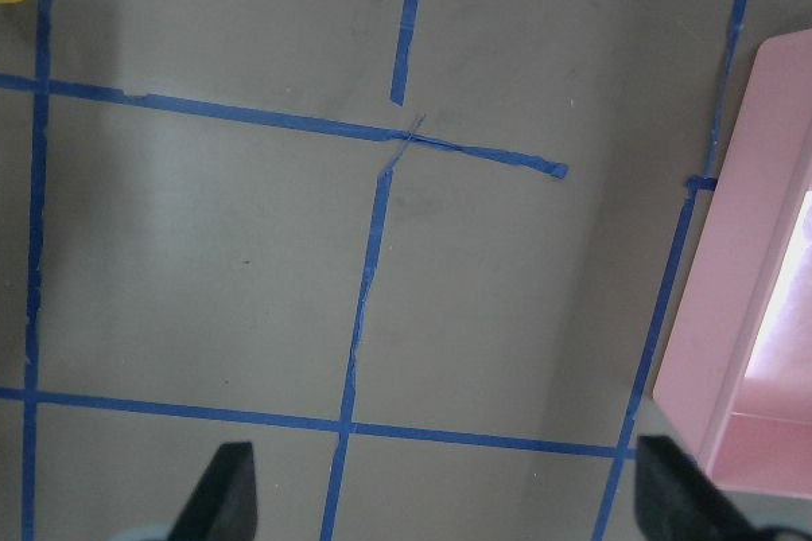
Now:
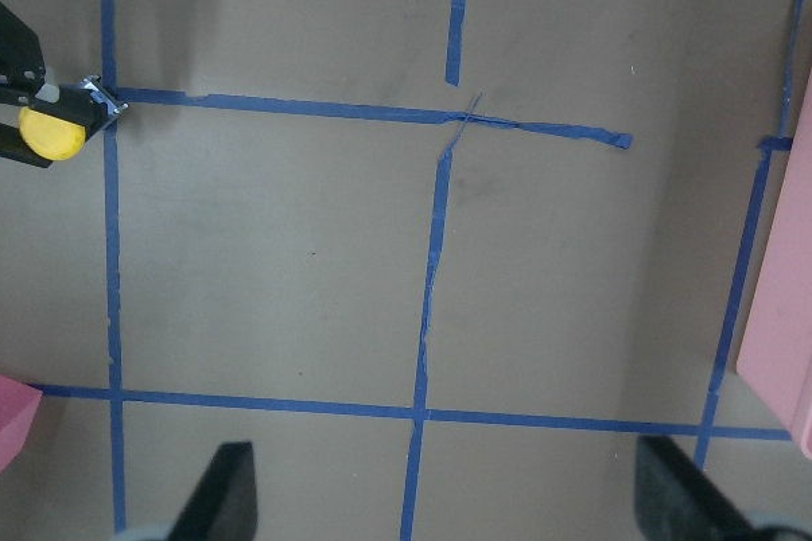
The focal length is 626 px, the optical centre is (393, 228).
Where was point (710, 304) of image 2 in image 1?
[631, 333]
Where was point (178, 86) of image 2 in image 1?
[115, 84]
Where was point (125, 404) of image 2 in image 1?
[40, 406]
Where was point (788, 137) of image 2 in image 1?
[713, 178]
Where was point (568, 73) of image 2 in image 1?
[511, 101]
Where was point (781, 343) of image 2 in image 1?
[694, 375]
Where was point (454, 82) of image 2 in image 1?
[399, 102]
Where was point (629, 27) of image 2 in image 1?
[571, 61]
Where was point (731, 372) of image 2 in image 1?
[648, 398]
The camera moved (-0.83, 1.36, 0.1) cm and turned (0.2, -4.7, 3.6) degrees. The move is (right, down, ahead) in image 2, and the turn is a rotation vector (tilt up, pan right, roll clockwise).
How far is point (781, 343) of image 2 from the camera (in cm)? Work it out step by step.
Same point in image 1: (694, 375)
Lens distortion: small
Without the rotation = (694, 375) rotated by (-0.2, 4.7, -3.6) degrees = (770, 362)
Disparity in y = 362 - 343 = 19 px
Pixels from centre = 362 - 228 = 134 px
Depth = (focal length * move down - pixels from centre * move ahead) / disparity = (626 * 1.36 - 134 * 0.1) / 19 = (851.36 - 13.4) / 19 = 837.96 / 19 = 44.1 cm
